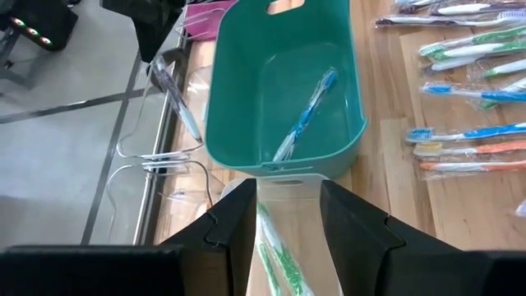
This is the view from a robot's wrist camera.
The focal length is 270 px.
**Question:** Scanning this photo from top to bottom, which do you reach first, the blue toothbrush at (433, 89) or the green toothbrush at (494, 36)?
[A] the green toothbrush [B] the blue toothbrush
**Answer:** A

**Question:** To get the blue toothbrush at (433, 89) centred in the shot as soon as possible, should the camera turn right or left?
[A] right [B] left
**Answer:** A

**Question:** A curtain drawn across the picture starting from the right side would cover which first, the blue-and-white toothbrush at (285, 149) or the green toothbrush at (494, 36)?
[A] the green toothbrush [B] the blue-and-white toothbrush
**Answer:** A

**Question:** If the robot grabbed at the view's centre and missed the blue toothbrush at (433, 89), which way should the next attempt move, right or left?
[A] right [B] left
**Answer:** A

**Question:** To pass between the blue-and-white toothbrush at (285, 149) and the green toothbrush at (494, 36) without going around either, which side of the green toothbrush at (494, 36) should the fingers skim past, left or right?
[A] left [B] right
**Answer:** A

